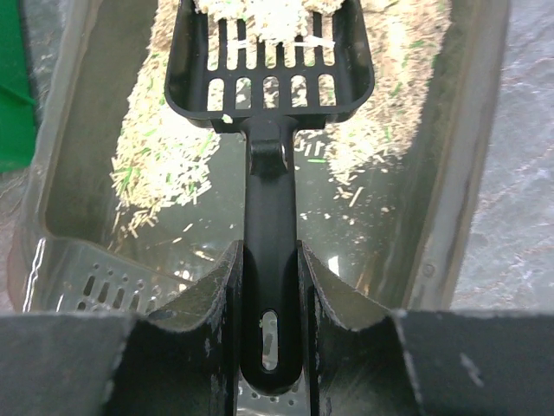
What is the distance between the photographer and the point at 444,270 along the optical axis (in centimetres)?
16.9

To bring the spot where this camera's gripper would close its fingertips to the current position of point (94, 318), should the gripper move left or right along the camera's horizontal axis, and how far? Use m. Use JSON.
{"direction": "left", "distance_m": 0.016}

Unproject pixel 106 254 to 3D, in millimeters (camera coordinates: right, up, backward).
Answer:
(-103, -28, -204)

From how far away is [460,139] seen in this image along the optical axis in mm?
169

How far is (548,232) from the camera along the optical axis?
0.25m

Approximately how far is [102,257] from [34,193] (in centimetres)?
5.2

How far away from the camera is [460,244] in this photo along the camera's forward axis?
17.9cm

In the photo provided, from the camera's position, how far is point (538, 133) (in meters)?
0.25

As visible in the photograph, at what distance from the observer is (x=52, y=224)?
0.20m

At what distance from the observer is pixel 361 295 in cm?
9.0

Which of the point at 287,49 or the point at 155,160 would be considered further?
the point at 155,160

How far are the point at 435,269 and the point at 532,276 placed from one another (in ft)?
0.44

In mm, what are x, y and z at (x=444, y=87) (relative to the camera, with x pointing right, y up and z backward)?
(125, 89, -249)

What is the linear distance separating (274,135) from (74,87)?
0.14 m

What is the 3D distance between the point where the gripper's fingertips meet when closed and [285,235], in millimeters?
17

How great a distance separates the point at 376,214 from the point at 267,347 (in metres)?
0.16

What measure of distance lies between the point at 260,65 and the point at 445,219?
128 mm

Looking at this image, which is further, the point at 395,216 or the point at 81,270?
the point at 395,216

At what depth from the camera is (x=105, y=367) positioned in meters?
0.03

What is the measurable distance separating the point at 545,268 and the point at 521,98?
0.13 m

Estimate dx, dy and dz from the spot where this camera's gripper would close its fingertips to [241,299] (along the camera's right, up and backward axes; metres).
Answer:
(-0.010, -0.013, 0.032)

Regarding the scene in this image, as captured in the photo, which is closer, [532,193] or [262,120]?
[262,120]

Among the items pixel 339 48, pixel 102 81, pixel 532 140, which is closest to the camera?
pixel 339 48

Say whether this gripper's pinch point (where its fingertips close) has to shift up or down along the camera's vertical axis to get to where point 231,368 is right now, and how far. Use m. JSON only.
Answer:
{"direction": "down", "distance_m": 0.026}

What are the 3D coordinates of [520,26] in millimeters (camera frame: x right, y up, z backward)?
(192, 142, -262)

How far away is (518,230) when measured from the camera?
0.814 ft

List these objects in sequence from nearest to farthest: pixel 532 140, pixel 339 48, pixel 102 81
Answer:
1. pixel 339 48
2. pixel 102 81
3. pixel 532 140
